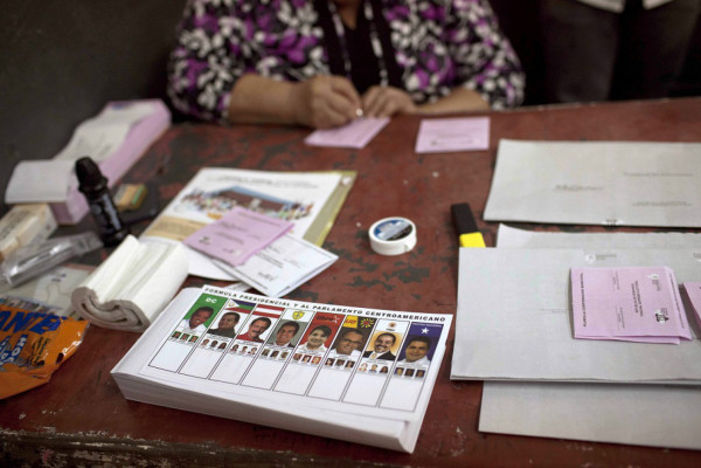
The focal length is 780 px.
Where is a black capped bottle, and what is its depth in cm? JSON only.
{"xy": [101, 202], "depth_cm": 85.2}
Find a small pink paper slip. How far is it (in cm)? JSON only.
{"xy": [627, 304], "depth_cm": 66.7}
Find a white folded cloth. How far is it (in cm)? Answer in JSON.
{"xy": [132, 284], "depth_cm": 75.2}
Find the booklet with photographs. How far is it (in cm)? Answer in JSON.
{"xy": [290, 365], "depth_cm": 65.8}
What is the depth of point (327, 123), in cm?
107.3
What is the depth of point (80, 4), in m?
1.154
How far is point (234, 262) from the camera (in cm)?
80.4
